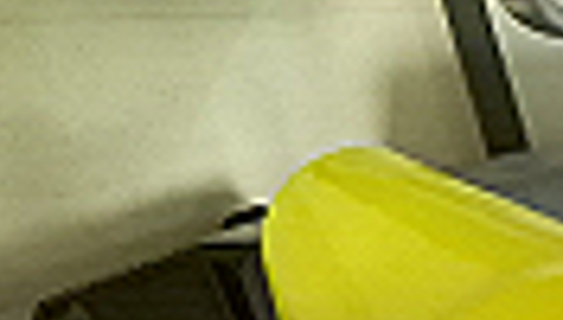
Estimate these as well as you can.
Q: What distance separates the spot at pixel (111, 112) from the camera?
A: Its depth is about 36.7 inches.
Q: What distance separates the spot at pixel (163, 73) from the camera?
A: Its depth is about 39.7 inches.
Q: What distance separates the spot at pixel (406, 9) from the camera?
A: Its depth is about 59.7 inches.
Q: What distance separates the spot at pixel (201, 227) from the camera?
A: Its depth is about 40.0 inches.
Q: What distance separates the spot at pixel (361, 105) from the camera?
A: Its depth is about 52.8 inches.
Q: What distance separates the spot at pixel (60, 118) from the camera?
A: Its depth is about 34.4 inches.
